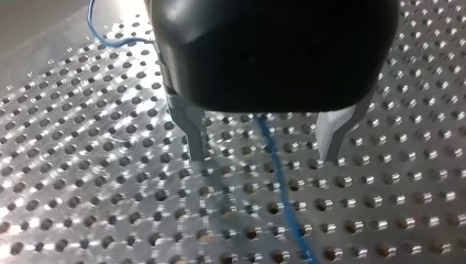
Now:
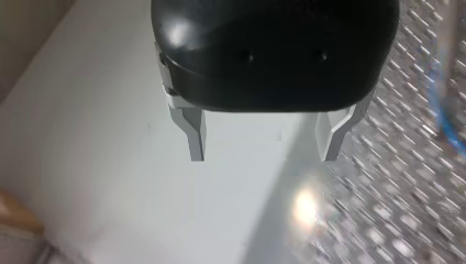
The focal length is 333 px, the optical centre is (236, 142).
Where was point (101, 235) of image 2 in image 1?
out of view
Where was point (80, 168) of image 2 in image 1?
out of view
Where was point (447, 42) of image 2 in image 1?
out of view
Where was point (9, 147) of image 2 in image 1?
out of view
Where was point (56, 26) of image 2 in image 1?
out of view
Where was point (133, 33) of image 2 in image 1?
out of view
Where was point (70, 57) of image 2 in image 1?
out of view
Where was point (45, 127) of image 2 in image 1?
out of view
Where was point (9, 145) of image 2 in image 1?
out of view
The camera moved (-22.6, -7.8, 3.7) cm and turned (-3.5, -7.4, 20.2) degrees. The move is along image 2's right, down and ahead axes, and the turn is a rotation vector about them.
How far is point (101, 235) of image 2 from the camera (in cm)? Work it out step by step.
Same point in image 1: out of view, so can't triangulate
Estimated depth ≈ 124.3 cm
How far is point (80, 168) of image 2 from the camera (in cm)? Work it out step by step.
Same point in image 1: out of view, so can't triangulate
Estimated depth ≈ 141.6 cm
